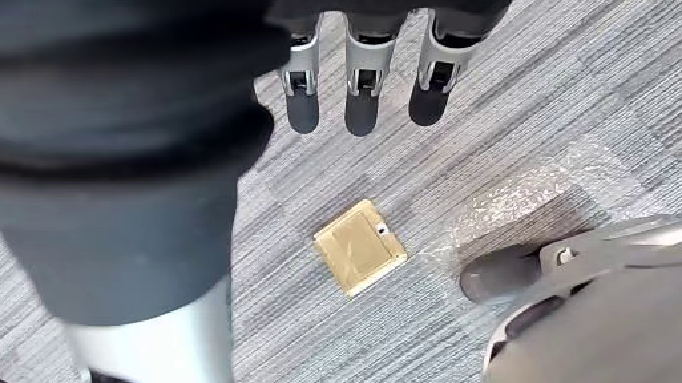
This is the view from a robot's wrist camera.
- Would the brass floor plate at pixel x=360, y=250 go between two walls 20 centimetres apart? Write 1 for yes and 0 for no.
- 1
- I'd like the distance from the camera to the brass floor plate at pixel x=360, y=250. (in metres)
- About 0.612 metres.
